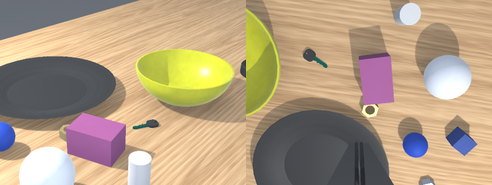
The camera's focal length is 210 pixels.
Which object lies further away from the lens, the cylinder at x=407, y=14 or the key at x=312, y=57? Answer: The key
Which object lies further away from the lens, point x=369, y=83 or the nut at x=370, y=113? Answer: The nut at x=370, y=113
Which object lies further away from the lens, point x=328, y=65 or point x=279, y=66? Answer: Point x=328, y=65
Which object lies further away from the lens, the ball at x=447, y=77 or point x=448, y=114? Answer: Point x=448, y=114
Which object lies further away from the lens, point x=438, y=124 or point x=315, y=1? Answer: Point x=438, y=124
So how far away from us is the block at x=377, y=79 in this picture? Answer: ~12.7 inches
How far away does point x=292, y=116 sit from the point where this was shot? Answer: ~14.2 inches
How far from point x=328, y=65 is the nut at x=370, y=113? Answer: ~4.3 inches
